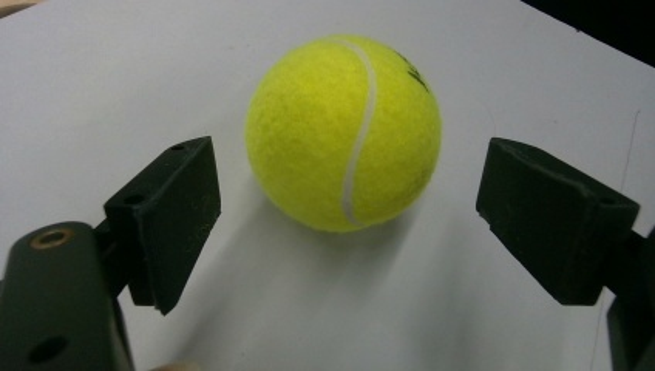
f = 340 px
Could you estimate how much farther the surface at 492,28 is from the camera than the surface at 65,170?

0.103 meters

distance from camera to the surface at 183,314?

0.112 meters

Which is farther from the spot the photo was taken from, the surface at 521,339 or the surface at 394,195?

the surface at 521,339

Tell me which of the surface at 212,245 and the surface at 450,173 sits nearer to the lens.

the surface at 212,245

